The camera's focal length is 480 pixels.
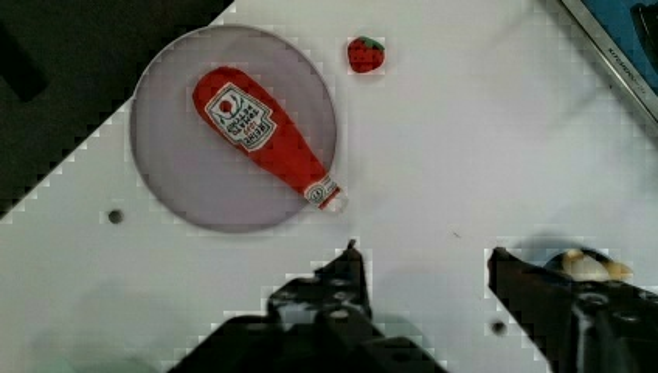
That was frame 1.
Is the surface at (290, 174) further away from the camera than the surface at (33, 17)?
No
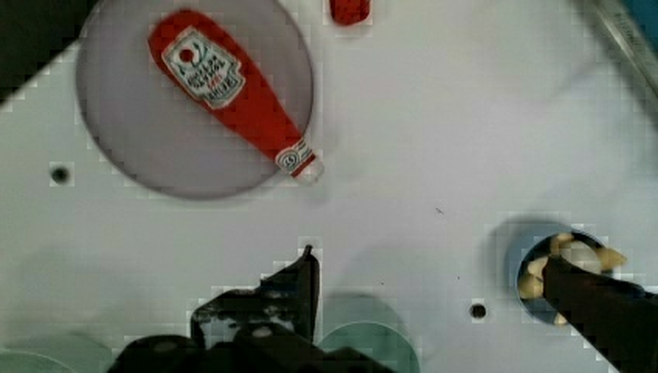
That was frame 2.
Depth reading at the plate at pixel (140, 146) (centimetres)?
About 48.0cm
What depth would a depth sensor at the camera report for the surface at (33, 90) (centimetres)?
About 48.2cm
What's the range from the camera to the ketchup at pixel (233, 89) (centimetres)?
About 43.0cm
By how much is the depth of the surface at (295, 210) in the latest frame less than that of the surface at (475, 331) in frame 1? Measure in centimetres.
8.0cm
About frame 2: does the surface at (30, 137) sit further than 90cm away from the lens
No
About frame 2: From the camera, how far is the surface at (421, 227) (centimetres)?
About 51.9cm
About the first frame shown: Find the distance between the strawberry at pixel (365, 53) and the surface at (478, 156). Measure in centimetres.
About 18.6cm
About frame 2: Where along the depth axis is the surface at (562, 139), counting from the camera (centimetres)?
About 52.3cm
